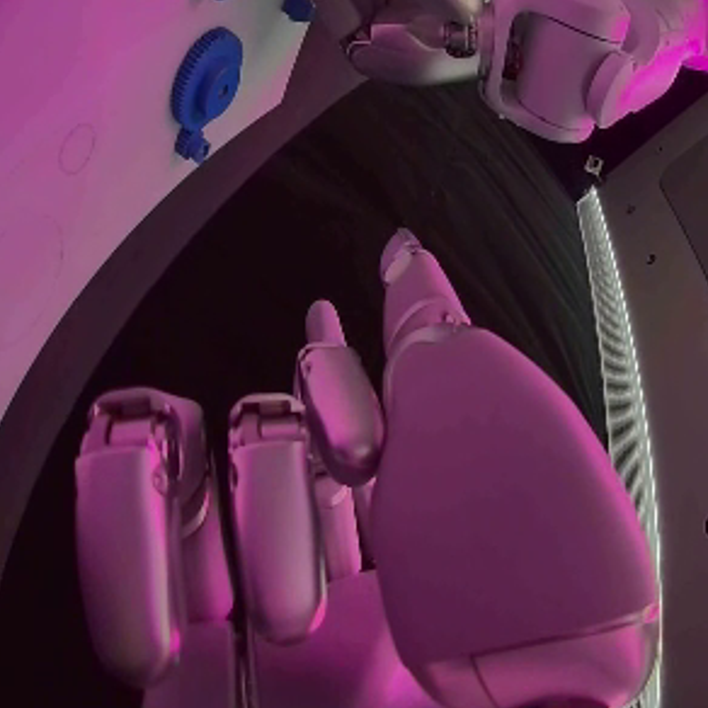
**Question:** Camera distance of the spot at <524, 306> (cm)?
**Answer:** 124.0 centimeters

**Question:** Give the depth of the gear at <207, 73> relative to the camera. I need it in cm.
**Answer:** 17.8 centimeters

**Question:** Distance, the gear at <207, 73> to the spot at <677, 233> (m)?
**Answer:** 2.494 meters

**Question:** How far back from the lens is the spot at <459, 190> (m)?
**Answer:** 1.272 meters

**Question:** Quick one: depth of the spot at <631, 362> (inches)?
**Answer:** 52.9 inches

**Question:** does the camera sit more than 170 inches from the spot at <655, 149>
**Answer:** no

